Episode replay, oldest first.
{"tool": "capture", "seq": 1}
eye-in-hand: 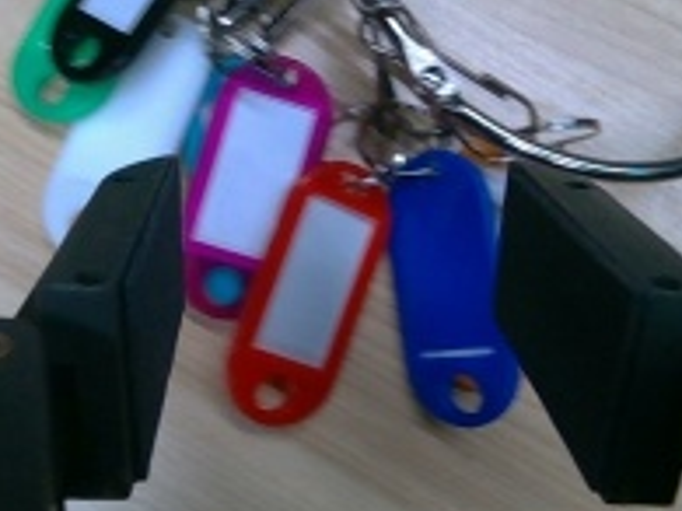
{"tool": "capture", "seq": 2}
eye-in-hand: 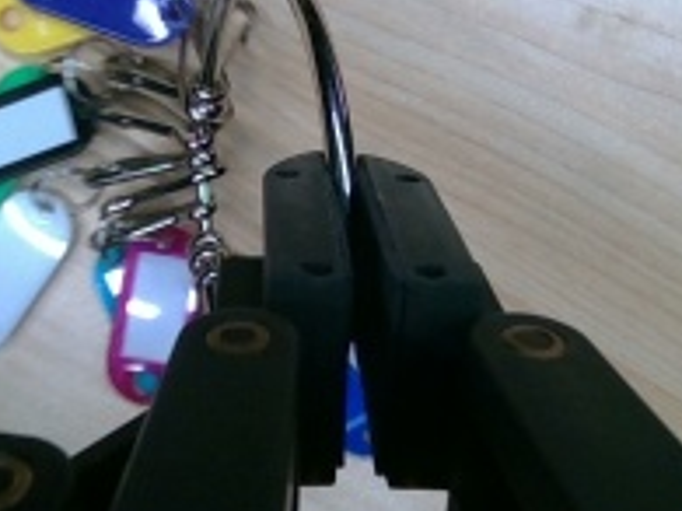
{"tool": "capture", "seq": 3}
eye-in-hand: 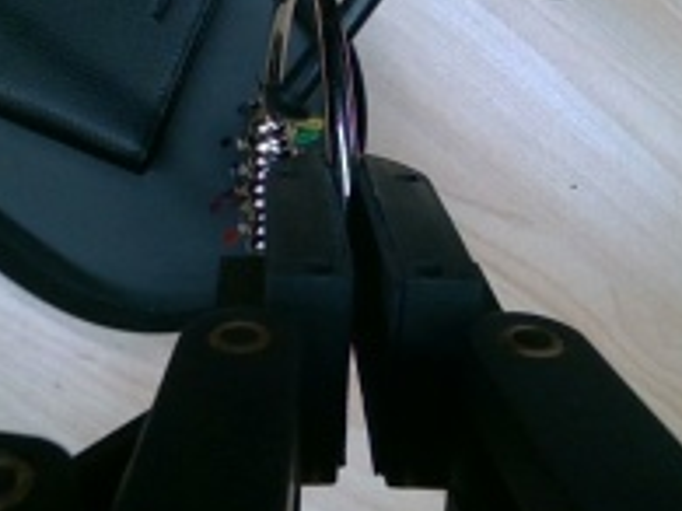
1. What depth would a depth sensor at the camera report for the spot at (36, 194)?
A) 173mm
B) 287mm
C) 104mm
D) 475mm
B)
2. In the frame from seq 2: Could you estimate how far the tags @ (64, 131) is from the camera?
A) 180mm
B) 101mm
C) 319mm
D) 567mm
A)
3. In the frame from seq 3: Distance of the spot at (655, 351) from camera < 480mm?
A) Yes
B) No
A)
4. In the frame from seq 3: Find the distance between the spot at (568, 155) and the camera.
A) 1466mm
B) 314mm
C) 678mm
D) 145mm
B)
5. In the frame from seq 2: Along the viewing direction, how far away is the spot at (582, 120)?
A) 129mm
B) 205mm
B)
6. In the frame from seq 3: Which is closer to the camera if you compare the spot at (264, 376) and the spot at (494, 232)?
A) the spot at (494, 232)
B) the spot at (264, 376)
B)
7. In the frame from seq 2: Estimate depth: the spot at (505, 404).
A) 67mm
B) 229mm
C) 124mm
A)
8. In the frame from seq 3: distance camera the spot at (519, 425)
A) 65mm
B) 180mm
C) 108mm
A)
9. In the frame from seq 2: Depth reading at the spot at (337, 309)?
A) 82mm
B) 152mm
A)
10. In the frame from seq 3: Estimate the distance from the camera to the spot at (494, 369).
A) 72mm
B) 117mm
A)
